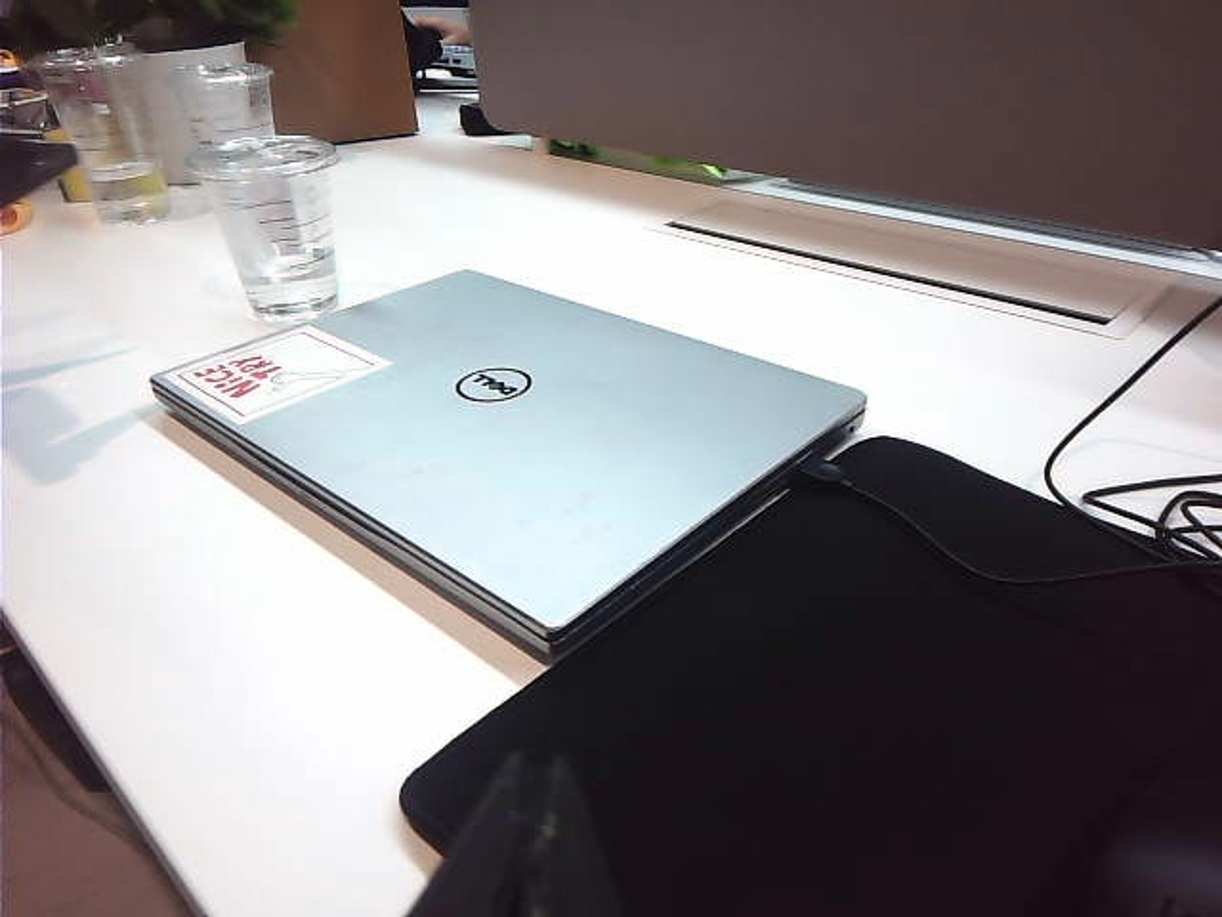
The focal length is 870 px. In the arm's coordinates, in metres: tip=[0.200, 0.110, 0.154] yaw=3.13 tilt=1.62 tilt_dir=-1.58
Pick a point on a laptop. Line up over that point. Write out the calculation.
Laptop: pixel (541, 449)
Where the gripper would land: below the picture
Error right in the picture: about -0.034 m
Error up in the picture: about 0.291 m
Picture right, in the arm's axes = (cos(yaw), sin(yaw)) = (cos(3.13), sin(3.13)) = (-1.000, 0.012)
Picture up, in the arm's axes = (-sin(yaw), cos(yaw)) = (-0.012, -1.000)
Move = error right * picture right + error up * picture up = -0.034 * (-1.000, 0.012) + 0.291 * (-0.012, -1.000) = (0.031, -0.291) m
New position = tip + move = (0.200, 0.110) + (0.031, -0.291) = (0.231, -0.181) m
Distance to move = sqrt(0.031^2 + (-0.291)^2) = 0.293 m
Lined up already (within 0.02 m)? 0.293 >= 0.02, so no
